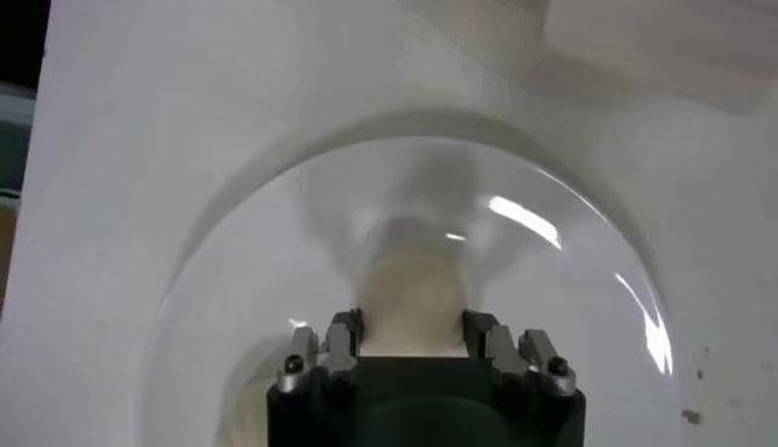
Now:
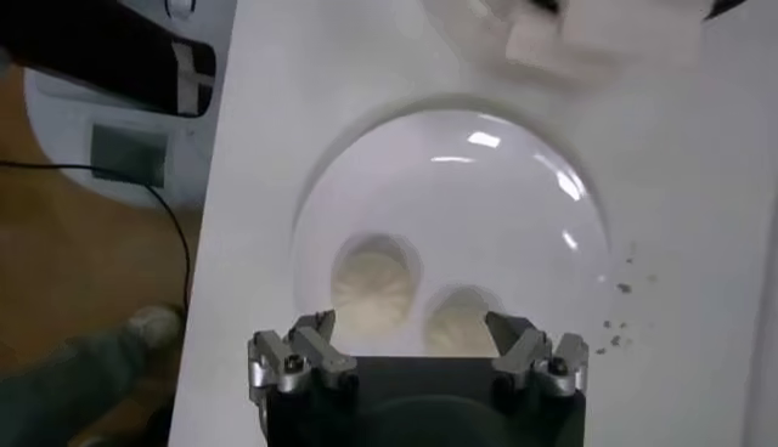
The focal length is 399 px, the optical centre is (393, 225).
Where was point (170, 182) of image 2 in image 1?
hidden
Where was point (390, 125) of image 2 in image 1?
[321, 162]
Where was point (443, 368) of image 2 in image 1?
on the gripper
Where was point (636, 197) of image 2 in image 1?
[713, 276]
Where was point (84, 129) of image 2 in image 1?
out of view
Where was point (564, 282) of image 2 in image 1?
[600, 410]
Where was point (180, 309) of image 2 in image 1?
hidden
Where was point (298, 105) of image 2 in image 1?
[172, 119]
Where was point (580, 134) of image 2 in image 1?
[632, 176]
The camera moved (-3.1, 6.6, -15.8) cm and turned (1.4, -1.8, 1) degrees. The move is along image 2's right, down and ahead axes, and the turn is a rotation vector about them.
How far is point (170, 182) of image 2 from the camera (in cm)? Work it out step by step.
In image 1: hidden, so can't triangulate
Estimated depth ~ 90.6 cm
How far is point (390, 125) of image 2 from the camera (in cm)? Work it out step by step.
In image 1: (321, 162)
Lens distortion: small
With the camera's turn undone = (321, 162) rotated by (-1.4, 1.8, -1) degrees = (333, 173)
Shift in x = 333 - 390 = -57 px
Pixels from centre = 333 - 393 = -60 px
Depth = (focal length * move right - pixels from centre * move ahead) / shift = (399 * (-3.1) - (-60) * (-15.8)) / (-57) = (-1236.9 - 948) / (-57) = -2184.9 / (-57) = 38.3 cm
